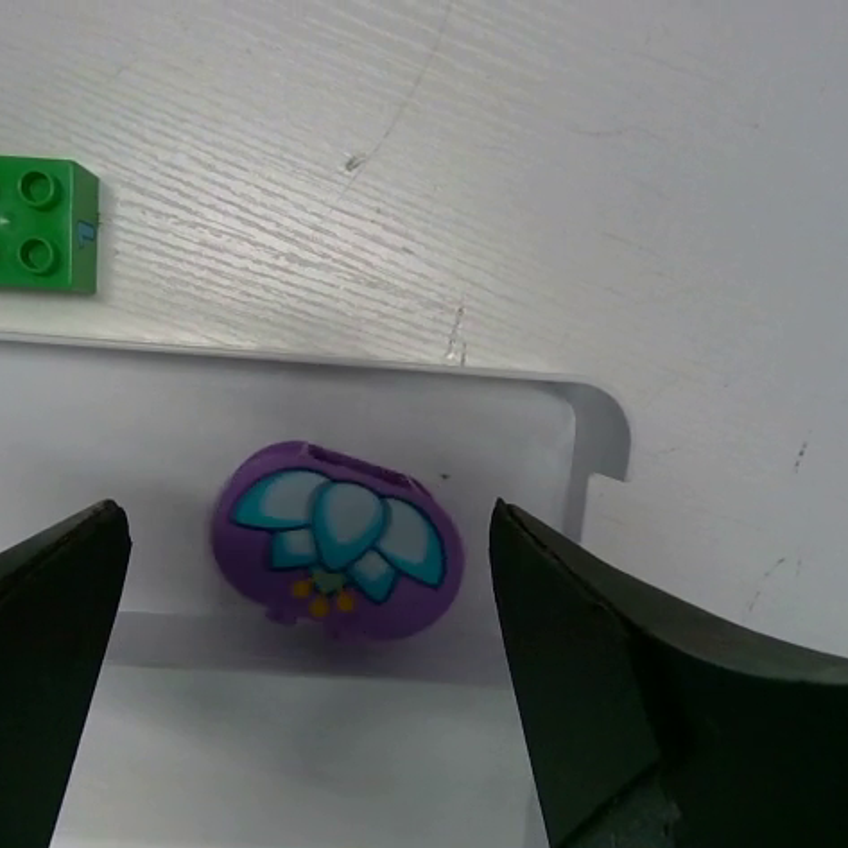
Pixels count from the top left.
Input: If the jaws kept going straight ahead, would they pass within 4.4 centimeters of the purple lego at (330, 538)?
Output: Yes.
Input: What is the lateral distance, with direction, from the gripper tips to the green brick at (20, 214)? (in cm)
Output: Left by 7.3 centimeters.
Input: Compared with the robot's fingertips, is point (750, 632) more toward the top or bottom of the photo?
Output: Bottom.
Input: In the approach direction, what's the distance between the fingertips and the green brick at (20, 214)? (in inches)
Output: Around 2.8 inches.
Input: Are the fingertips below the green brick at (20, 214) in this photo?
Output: Yes.
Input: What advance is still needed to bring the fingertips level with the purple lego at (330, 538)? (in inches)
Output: Around 0.3 inches.
